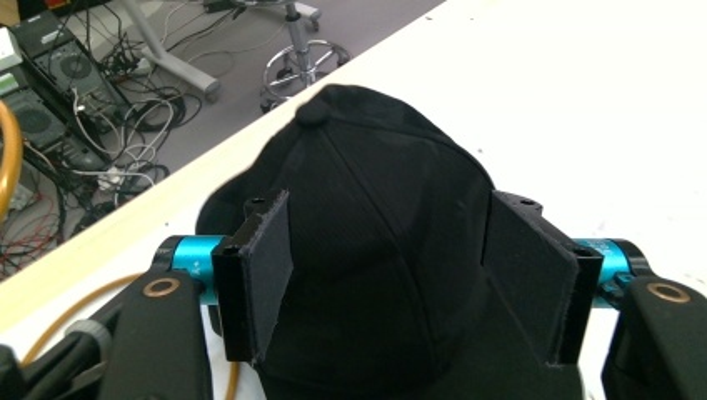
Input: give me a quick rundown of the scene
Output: A black baseball-style cap sits on a white table, with the gripper's two black fingers on either side of the view. Beyond the table edge there's a grey floor with computer equipment, a tangle of cables and the wheeled base of a chair or stool.
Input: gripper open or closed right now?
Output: Open.
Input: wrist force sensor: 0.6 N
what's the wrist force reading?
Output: 0.6 N
Input: How far is pixel <412, 97> from me, looking through this camera (mm)? Roughly is fine.
Output: 361 mm or so.
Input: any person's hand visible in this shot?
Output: No, none visible.
Input: So how far away from us is pixel <344, 222> in this picture (mm)? Roughly is fine.
Output: It's roughly 146 mm from the lens.
Input: The cap near <376, 192> is how far from the camera (mm)? Roughly is fine.
Output: Close to 149 mm.
